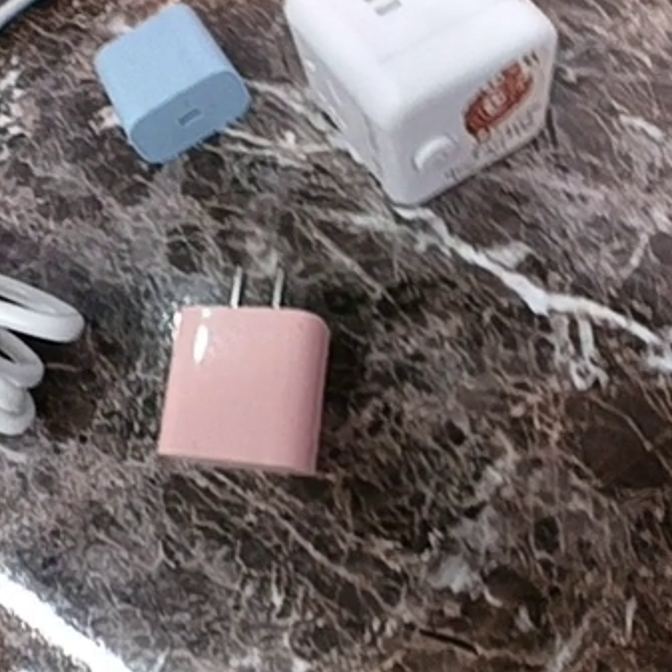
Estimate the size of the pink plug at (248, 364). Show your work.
Actual span ≈ 4.2 cm
Edges: (235, 467), (256, 308)
Span in the image = √((256 − 235)² + (467 − 308)²) = 160 px
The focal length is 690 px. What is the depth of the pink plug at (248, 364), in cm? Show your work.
Distance = focal length × actual span / span in the image = 690 × 4.2 / 160 = 18.1 cm
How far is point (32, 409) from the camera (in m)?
0.20
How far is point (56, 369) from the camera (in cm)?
21.7
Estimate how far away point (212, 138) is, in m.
0.23
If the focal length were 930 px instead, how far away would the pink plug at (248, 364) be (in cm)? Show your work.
Distance = focal length × actual span / span in the image = 930 × 4.2 / 160 = 24.4 cm
